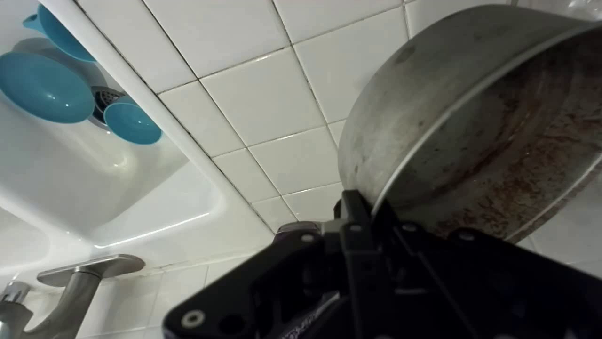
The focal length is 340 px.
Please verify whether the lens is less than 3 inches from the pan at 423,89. No
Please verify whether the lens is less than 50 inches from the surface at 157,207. Yes
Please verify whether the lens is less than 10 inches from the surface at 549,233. No
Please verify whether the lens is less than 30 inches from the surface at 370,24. Yes
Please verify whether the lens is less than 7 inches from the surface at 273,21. No
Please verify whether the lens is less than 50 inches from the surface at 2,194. Yes
